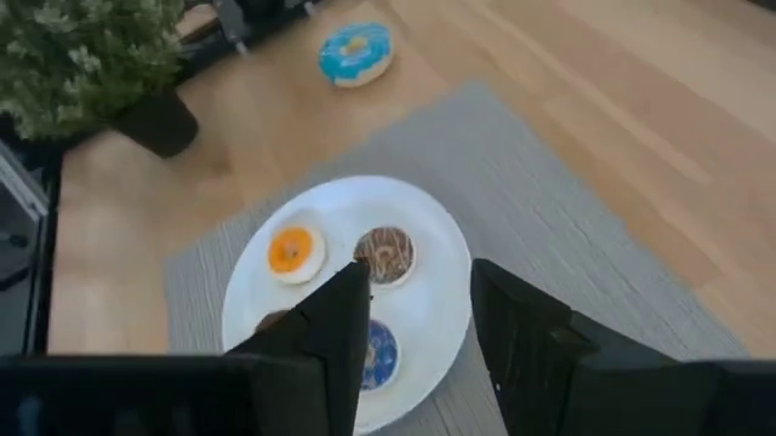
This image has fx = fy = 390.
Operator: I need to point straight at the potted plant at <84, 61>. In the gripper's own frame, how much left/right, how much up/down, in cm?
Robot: The gripper should go 26.4 cm to the left and 6.5 cm up.
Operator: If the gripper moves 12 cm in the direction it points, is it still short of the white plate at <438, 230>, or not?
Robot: Yes.
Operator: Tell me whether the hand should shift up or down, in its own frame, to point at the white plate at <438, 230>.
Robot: In the gripper frame, the vertical direction toward the white plate at <438, 230> is down.
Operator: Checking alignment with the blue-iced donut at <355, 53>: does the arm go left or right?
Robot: Pretty sure it's left.
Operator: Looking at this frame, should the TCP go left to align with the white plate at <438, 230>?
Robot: No.
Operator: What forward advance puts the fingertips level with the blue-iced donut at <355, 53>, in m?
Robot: The blue-iced donut at <355, 53>: 0.349 m.
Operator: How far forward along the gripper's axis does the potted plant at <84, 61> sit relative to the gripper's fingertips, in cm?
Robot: 24.9 cm or so.
